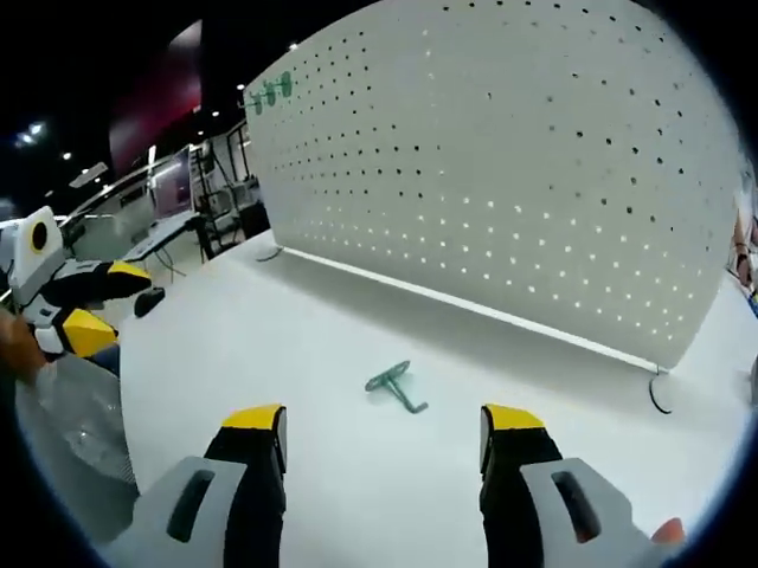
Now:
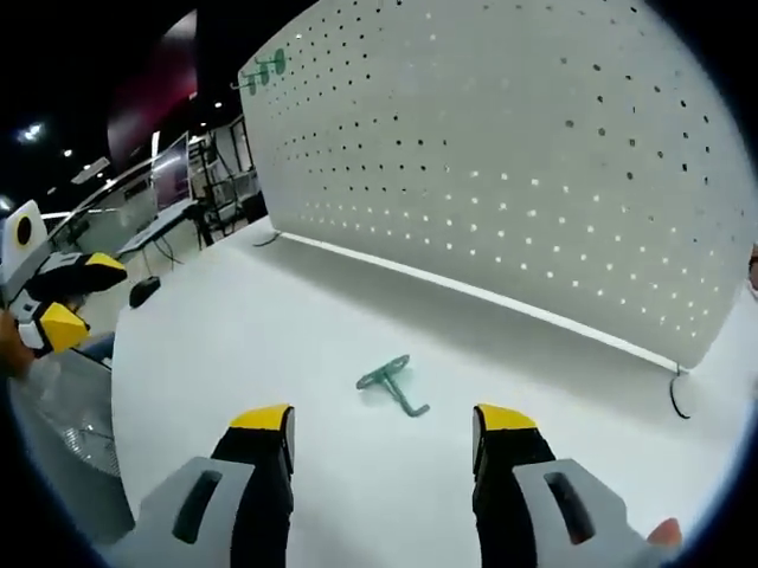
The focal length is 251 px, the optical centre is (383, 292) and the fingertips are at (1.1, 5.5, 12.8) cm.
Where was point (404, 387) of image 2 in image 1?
[406, 389]
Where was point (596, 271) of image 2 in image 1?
[575, 285]
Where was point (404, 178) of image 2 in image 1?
[403, 201]
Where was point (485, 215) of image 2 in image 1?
[475, 237]
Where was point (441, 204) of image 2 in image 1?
[436, 227]
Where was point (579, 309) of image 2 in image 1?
[562, 319]
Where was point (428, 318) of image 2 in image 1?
[425, 329]
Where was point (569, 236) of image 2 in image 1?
[551, 254]
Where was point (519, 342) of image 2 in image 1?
[507, 350]
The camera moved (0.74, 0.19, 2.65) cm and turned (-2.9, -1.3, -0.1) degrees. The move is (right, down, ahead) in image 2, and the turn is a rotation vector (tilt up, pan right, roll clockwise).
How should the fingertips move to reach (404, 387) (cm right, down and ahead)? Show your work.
In image 1: (406, 389)
Lens distortion: too large to triangulate
Depth ≈ 17.6 cm
Right of the camera ≈ 1.6 cm
Down from the camera ≈ 7.1 cm
From the fingertips = (right, down, depth) - fingertips = (1.6, 7.1, 17.6) - (1.1, 5.5, 12.8) = (0.5, 1.6, 4.8) cm
If I closed now, would that point be between the fingertips? no
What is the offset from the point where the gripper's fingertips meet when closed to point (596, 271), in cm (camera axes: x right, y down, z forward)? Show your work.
In image 1: (575, 285)
Lens distortion: too large to triangulate
Depth ≈ 15.0 cm
Right of the camera ≈ 17.5 cm
Down from the camera ≈ -1.7 cm
From the fingertips = (right, down, depth) - fingertips = (17.5, -1.7, 15.0) - (1.1, 5.5, 12.8) = (16.4, -7.2, 2.2) cm
If I closed now, would that point be between the fingertips? no
